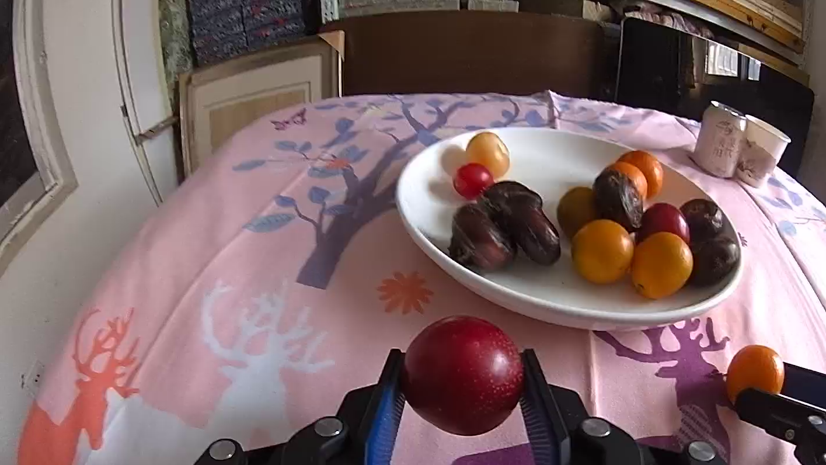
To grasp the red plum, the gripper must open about 37 mm.
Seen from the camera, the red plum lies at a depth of 96 mm.
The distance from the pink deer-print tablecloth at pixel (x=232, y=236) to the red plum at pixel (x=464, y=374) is 241 mm.
